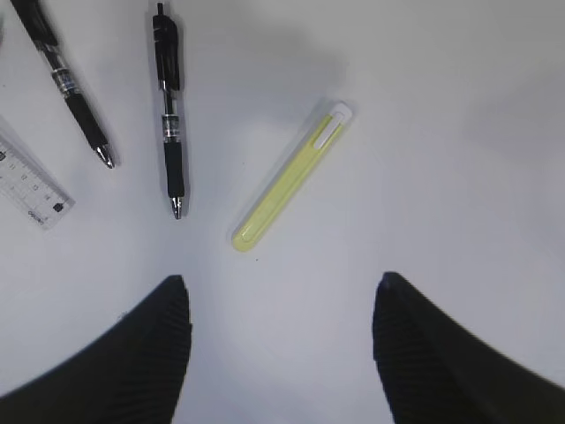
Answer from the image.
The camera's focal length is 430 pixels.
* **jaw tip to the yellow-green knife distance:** 191 mm
